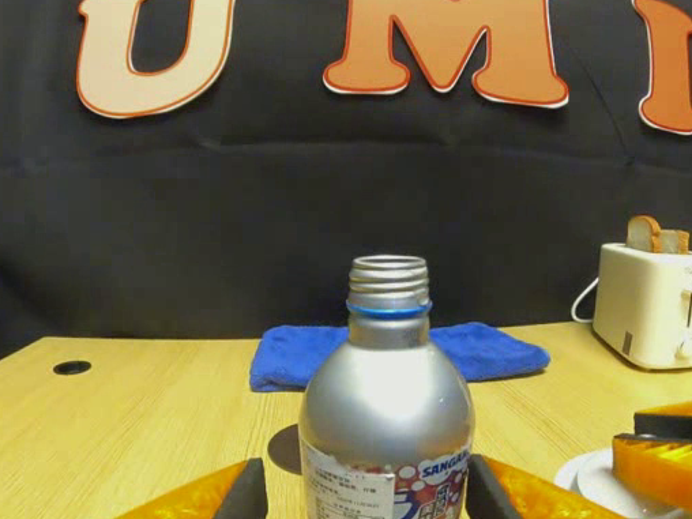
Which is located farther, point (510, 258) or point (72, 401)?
point (510, 258)

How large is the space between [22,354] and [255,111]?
37.5 cm

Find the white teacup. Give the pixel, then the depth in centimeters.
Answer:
[590, 478], 13.9 centimeters

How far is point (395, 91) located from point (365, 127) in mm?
50

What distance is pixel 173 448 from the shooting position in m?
0.228

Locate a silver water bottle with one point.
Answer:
(386, 467)

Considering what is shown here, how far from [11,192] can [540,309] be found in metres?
0.636

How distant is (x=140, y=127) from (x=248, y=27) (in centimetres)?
15.8

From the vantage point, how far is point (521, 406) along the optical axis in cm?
27.9

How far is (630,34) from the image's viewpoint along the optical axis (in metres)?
0.406

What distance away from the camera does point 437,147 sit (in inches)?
16.15

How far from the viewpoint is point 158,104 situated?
15.23 inches

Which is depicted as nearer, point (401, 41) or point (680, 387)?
point (680, 387)

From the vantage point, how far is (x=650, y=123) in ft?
1.404

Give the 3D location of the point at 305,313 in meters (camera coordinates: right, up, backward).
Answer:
(-0.041, -0.062, -0.435)

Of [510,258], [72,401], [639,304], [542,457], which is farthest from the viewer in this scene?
[510,258]

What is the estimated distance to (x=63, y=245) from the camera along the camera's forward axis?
15.71 inches

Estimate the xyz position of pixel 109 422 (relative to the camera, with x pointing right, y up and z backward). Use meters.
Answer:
(-0.164, -0.126, -0.250)

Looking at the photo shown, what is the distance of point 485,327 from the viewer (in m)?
0.411
